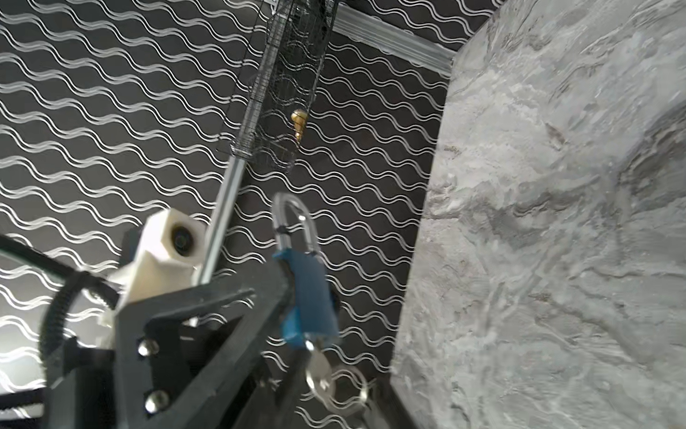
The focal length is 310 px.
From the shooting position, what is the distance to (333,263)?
25.89 inches

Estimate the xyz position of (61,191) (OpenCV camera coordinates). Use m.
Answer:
(-0.509, -0.038, 0.534)

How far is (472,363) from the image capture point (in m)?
0.401

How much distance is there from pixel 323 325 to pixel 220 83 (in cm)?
63.9

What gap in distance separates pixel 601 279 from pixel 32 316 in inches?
30.75

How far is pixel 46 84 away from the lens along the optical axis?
551mm

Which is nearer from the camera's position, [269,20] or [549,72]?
[549,72]

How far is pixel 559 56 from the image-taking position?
0.410m

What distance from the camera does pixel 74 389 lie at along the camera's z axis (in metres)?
0.107

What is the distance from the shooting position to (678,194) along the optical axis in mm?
252

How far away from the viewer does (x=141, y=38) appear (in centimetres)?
60.9

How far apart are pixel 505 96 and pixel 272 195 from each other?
0.439 meters

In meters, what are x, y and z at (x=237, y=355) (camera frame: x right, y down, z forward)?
(-0.038, 0.047, 0.109)

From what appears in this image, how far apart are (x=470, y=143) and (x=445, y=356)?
32.5 cm

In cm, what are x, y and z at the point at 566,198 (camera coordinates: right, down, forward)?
(23.0, -1.5, 34.0)

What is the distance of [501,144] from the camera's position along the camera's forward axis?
46.7 cm

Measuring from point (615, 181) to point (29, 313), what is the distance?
2.680 ft

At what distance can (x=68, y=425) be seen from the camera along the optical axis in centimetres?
10.1

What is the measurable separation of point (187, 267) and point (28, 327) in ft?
1.785

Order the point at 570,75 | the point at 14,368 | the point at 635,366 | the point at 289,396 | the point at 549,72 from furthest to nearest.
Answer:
1. the point at 14,368
2. the point at 549,72
3. the point at 570,75
4. the point at 635,366
5. the point at 289,396

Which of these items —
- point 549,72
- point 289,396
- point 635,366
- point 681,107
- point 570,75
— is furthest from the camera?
point 549,72

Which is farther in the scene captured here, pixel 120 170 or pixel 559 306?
pixel 120 170

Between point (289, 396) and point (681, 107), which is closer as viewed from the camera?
point (289, 396)
